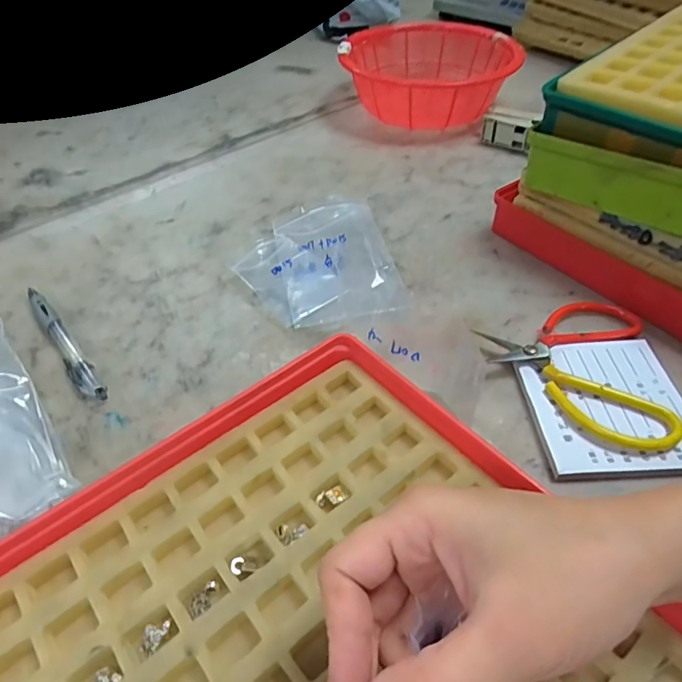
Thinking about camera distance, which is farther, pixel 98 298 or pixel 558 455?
pixel 98 298

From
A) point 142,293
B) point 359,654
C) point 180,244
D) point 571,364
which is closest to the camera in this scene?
point 359,654

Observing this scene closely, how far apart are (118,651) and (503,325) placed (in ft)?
0.98

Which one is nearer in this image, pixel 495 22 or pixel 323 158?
pixel 323 158

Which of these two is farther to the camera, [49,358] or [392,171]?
[392,171]

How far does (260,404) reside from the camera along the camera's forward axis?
29.2cm

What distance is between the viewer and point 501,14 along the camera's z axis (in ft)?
2.72

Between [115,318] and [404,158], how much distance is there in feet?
1.12

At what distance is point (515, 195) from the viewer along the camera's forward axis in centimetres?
42.5

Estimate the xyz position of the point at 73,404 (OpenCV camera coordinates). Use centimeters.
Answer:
(-17.2, 4.1, 32.4)

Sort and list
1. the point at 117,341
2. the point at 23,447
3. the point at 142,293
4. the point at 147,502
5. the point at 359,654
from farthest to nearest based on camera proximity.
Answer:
the point at 142,293 → the point at 117,341 → the point at 23,447 → the point at 147,502 → the point at 359,654

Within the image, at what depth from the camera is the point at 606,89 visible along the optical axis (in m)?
0.35

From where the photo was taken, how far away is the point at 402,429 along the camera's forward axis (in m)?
0.29

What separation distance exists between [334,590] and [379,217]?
363 mm

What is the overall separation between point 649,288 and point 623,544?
0.824 ft

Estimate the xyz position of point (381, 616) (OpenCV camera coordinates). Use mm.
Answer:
(15, 100, 181)

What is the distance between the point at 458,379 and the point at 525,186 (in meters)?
0.18

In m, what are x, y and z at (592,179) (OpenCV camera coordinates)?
(0.177, -0.113, 0.357)

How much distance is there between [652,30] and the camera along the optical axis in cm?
41.6

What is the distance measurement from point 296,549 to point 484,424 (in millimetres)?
139

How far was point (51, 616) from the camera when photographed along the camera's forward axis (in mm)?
217

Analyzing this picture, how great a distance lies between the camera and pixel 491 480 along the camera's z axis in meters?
0.26

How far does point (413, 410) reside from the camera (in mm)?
289
